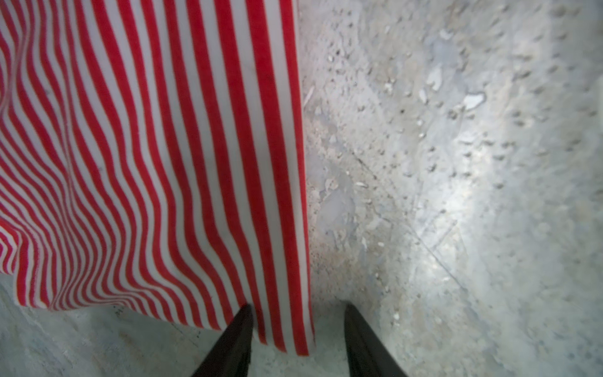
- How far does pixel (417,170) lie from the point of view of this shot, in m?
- 0.076 m
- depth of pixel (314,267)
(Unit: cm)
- 9.7 cm
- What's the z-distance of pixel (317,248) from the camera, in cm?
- 9.5 cm
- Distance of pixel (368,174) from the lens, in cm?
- 8.1 cm
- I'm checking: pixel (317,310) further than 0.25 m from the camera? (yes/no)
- no
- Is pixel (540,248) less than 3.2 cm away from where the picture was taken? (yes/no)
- no
